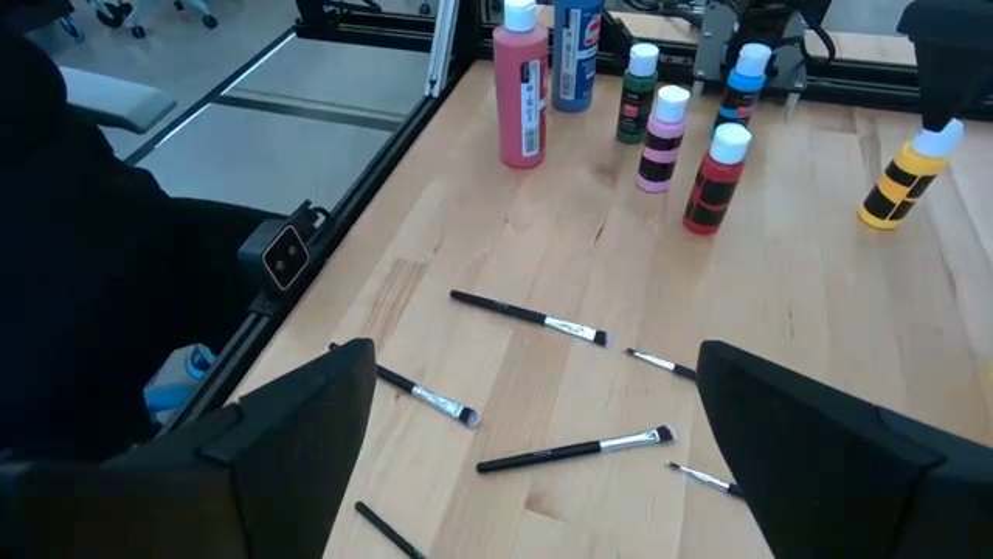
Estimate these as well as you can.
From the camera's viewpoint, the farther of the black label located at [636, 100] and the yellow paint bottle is the black label.
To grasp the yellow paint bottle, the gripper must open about 3.5 centimetres.
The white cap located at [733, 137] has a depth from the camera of 39.5 centimetres.
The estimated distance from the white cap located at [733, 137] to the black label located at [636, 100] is 14.6 centimetres.
